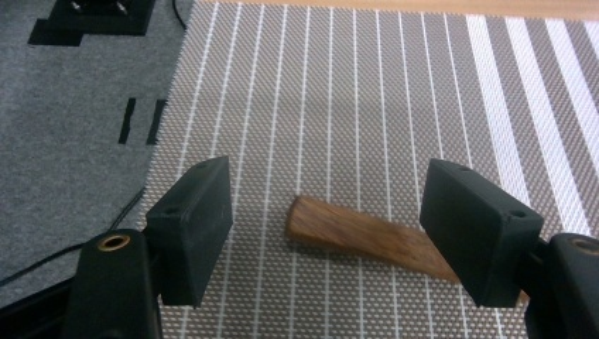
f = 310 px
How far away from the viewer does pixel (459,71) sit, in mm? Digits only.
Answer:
157
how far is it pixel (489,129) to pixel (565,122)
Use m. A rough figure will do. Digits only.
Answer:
0.04
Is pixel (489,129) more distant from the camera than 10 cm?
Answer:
Yes
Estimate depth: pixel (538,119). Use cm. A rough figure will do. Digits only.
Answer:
15
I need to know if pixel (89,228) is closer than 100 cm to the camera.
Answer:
Yes
